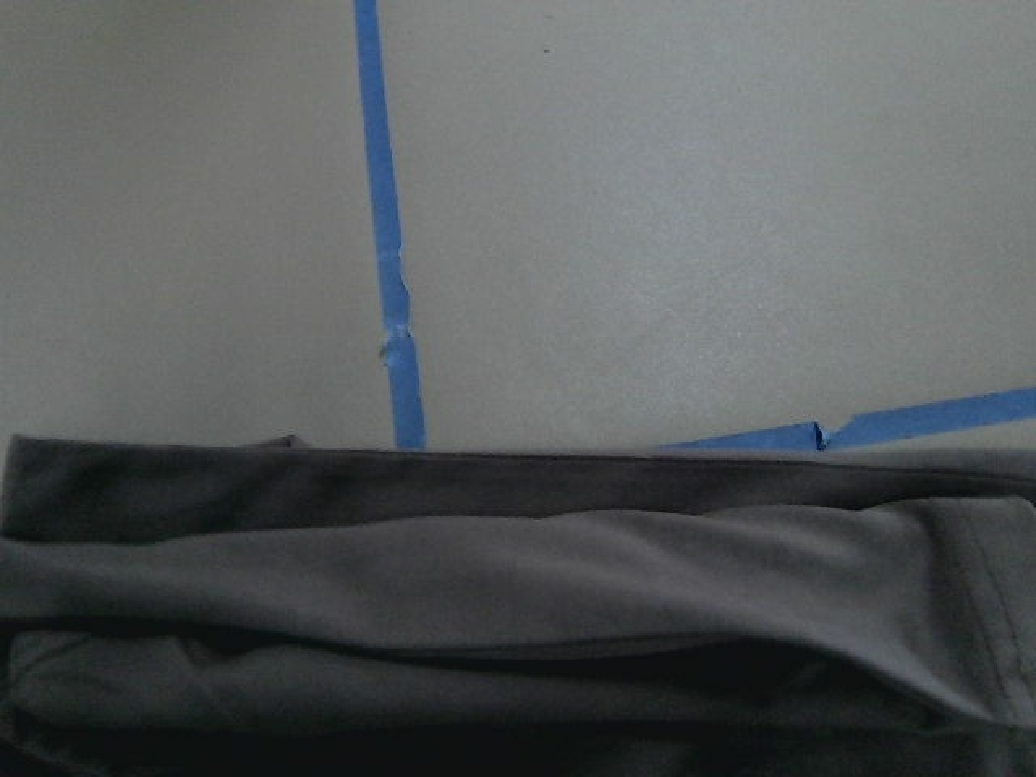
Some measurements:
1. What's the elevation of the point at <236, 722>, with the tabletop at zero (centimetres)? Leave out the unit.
3.4
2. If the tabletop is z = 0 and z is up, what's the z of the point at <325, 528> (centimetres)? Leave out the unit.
2.7
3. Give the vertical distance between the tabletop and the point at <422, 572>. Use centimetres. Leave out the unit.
3.1
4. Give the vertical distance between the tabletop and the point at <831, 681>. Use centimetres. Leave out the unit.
1.5
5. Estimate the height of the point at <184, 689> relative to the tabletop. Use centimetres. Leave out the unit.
3.6
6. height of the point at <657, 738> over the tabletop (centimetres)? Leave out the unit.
1.7
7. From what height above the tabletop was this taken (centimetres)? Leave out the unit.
23.3
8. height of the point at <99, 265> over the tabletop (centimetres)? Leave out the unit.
0.0
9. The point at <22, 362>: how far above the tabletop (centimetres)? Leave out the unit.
0.0
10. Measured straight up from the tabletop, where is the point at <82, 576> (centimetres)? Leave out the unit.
4.0
